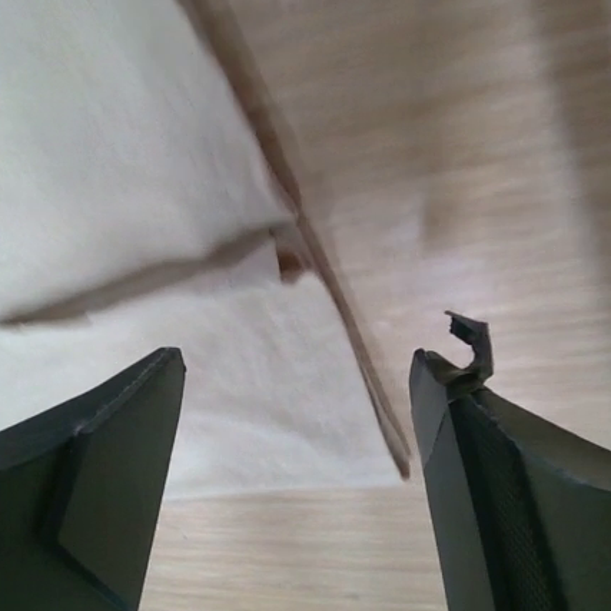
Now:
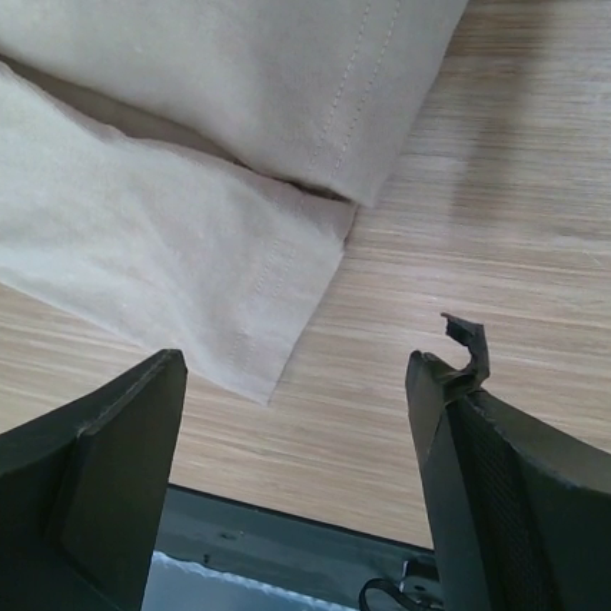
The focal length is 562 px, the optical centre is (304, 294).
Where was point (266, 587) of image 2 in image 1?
out of view
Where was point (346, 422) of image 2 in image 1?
out of view
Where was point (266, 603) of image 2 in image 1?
out of view
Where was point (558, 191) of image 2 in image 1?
out of view
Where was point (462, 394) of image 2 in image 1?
on the gripper
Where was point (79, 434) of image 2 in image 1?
on the gripper
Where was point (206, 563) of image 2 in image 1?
out of view
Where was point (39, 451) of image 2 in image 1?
on the gripper
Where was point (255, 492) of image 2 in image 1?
out of view
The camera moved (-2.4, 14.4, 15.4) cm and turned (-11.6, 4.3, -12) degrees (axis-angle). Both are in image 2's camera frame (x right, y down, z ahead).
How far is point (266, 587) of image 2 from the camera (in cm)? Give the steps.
In image 1: out of view, so can't triangulate
Depth by eye ~ 41.8 cm
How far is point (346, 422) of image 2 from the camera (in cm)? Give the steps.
In image 1: out of view, so can't triangulate
Depth by eye ~ 25.8 cm
